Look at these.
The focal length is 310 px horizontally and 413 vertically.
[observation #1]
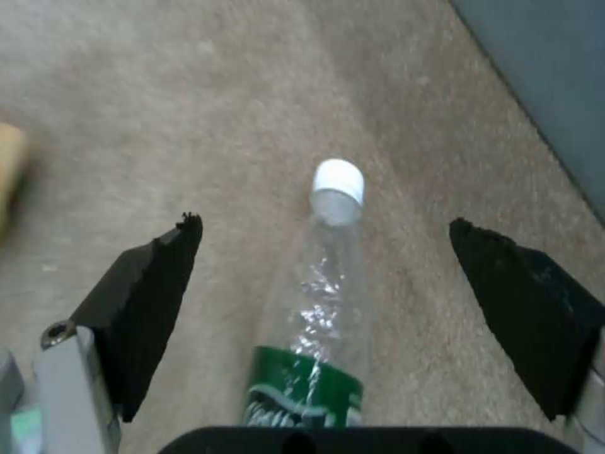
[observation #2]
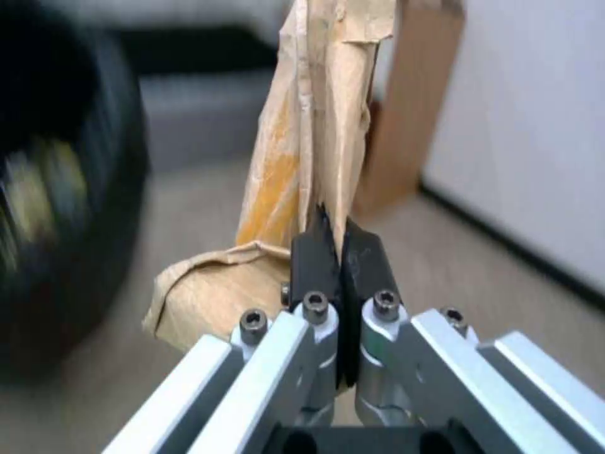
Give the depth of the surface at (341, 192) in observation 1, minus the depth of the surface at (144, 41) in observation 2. -51.4 centimeters
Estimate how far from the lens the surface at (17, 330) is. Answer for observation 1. approximately 18.8 centimeters
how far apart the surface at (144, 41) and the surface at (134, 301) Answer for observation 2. approximately 45.7 centimeters
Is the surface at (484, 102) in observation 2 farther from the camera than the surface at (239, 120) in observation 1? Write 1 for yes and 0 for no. 1
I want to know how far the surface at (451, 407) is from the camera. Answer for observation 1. approximately 19.2 centimeters
